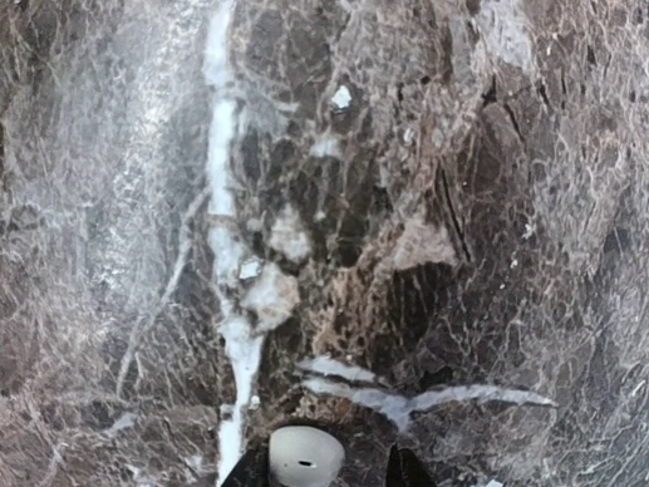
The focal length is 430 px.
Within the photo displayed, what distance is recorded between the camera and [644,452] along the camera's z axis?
11.4 cm

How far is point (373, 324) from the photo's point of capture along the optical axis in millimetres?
94

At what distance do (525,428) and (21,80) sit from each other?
0.157 metres

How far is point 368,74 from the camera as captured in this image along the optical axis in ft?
0.280

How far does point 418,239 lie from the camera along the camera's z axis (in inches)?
3.63

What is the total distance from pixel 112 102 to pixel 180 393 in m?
0.067

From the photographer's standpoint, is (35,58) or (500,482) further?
(500,482)

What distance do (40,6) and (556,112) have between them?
12.5cm

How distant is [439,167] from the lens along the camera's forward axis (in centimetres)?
9.0

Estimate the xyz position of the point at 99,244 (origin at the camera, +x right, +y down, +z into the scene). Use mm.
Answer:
(-49, 0, 86)

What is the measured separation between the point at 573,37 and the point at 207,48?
88 mm

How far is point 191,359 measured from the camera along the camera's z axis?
9.2cm

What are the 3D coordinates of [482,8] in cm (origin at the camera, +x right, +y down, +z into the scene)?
(3.6, -5.4, 8.5)

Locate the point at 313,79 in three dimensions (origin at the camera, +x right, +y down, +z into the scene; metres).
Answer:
(-0.002, -0.034, 0.084)

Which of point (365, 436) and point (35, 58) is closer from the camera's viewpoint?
point (35, 58)

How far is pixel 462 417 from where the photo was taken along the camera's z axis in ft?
0.333

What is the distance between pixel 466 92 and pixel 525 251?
0.040 metres

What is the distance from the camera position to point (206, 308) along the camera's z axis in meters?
0.090

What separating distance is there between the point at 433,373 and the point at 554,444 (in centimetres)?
5.3

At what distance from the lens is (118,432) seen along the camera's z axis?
0.094 metres
